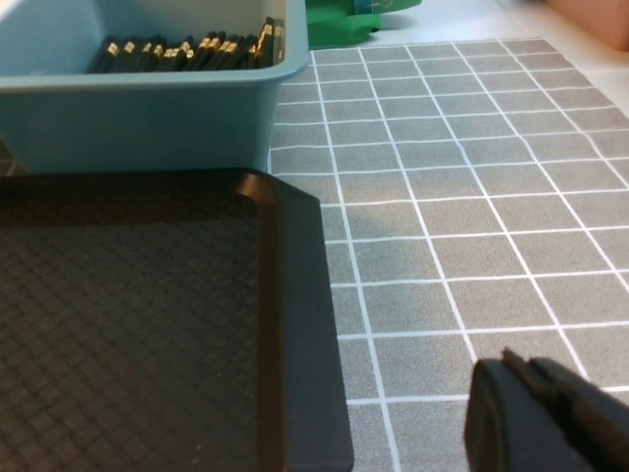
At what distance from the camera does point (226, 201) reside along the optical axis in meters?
0.381

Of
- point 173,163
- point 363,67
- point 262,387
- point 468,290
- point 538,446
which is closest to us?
point 538,446

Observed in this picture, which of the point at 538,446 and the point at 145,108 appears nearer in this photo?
the point at 538,446

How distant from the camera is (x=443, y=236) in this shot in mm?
356

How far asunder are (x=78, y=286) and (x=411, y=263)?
0.184 meters

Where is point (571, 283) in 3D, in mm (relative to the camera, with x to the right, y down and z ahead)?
(137, 26, 324)

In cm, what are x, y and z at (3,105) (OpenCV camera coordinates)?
(-18.5, -7.8, 35.1)

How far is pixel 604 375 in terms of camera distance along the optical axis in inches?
10.82

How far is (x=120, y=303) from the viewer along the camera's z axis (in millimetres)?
309

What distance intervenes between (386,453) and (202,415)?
0.080 meters

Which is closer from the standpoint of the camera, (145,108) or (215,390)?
(215,390)

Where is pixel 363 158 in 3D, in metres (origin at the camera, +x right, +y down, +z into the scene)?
(0.035, -0.055, 0.426)

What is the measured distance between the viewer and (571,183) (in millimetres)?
400

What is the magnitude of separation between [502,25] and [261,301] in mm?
463

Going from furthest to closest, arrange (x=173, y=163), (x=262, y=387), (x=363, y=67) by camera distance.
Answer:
(x=363, y=67)
(x=173, y=163)
(x=262, y=387)

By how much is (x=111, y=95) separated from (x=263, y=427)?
215mm

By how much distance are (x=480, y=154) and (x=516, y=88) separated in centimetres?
11.8

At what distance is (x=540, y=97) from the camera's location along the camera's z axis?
0.499m

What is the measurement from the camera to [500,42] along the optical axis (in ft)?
1.950

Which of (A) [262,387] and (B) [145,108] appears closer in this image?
(A) [262,387]

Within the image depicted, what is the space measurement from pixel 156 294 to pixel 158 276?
0.048 ft

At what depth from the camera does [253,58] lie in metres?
0.529

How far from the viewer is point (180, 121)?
1.208ft
